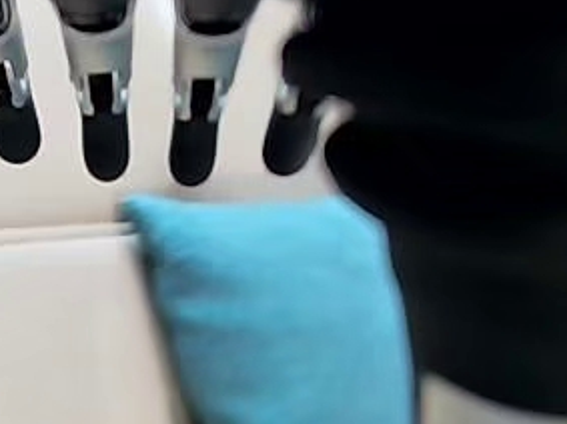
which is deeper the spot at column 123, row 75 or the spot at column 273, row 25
The spot at column 273, row 25.
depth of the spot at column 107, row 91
16.6 centimeters.
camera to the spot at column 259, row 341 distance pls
37.9 centimeters.
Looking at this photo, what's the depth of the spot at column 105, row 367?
34.6 centimeters.
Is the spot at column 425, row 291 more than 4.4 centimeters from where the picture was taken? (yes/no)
Yes.
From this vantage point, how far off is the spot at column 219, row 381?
38.1 centimeters.
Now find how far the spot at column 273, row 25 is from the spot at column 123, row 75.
32.9 centimeters.
